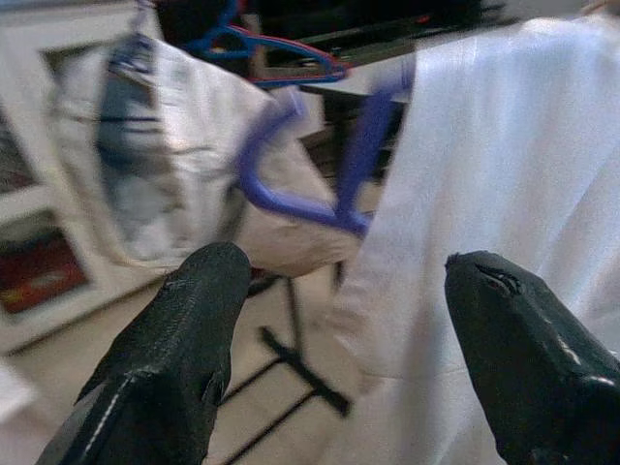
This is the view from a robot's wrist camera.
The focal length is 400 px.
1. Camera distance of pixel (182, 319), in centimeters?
6.7cm
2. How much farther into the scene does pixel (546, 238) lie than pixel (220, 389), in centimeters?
4.3cm
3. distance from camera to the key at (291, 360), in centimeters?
Can't see any key
